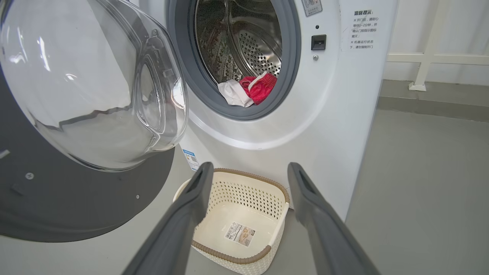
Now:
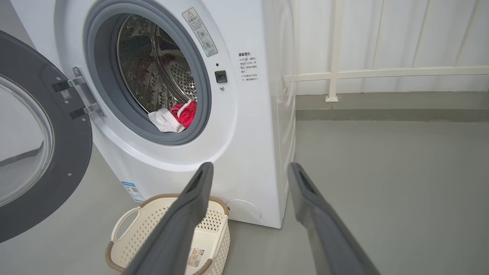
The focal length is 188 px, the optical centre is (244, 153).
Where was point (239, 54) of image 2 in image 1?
[355, 12]
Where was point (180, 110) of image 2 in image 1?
[252, 83]
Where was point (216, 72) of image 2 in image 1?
[313, 37]
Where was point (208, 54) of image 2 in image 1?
[308, 13]
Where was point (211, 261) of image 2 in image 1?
[270, 248]
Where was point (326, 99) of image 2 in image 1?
[410, 87]
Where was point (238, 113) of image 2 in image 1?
[331, 90]
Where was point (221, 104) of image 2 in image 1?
[309, 77]
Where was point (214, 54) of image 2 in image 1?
[317, 13]
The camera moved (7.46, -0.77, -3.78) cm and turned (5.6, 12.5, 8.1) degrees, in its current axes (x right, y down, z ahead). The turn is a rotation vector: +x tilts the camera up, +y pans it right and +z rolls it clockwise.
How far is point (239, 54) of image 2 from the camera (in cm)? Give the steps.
Same point in image 1: (355, 12)
Lens distortion: too large to triangulate
Estimated depth ≈ 32.6 cm
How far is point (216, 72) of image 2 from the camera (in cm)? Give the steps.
Same point in image 1: (313, 37)
Lens distortion: small
Corrected for the turn = (313, 37) rotated by (-5.6, -12.5, -8.1) degrees = (253, 60)
Parallax in x = 253 − 216 = 37 px
Pixels from centre = 253 − 244 = 9 px
Depth = (focal length × move right − pixels from centre × move ahead) ÷ parallax = (188 × 7.46 − 9 × (-3.78)) ÷ 37 = (1402.48 − (-34.02)) ÷ 37 = 1436.5 ÷ 37 = 38.8 cm
